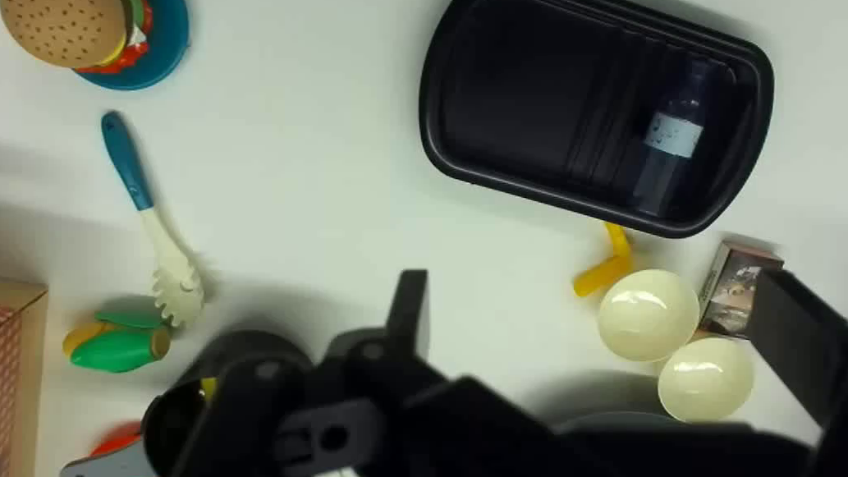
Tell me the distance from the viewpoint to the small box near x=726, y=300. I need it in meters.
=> 0.495 meters.
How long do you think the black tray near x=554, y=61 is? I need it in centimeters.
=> 25.3 centimeters.
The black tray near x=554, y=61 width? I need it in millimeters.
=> 151 millimeters.
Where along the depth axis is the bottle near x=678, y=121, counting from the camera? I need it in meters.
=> 0.432 meters.
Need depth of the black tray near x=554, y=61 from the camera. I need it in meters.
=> 0.448 meters.
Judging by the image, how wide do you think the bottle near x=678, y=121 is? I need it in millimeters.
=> 36 millimeters.
